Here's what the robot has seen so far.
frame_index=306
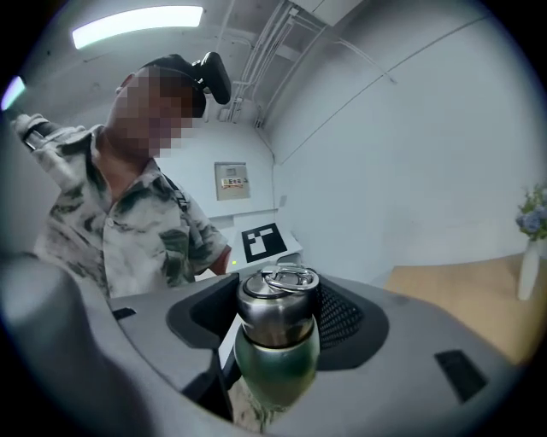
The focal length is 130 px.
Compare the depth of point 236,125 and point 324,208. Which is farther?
Point 236,125.

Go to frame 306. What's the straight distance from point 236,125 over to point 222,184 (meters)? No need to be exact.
1.2 metres.

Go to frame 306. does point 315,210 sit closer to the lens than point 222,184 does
Yes.

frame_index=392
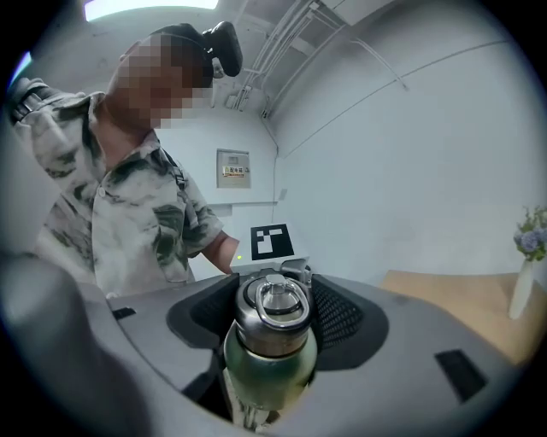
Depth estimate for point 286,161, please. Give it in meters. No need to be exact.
1.9 metres.

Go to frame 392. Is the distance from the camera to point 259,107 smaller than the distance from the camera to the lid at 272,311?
No.

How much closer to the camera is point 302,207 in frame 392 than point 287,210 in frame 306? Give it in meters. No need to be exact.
0.3 metres.

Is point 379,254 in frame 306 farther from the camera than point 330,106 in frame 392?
No.

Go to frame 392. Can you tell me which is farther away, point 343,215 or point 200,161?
Point 200,161.

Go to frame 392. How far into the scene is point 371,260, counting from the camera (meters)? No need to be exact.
0.9 metres.

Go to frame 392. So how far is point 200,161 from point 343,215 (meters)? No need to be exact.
1.9 metres.

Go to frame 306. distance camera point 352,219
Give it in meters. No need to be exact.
1.1 metres.

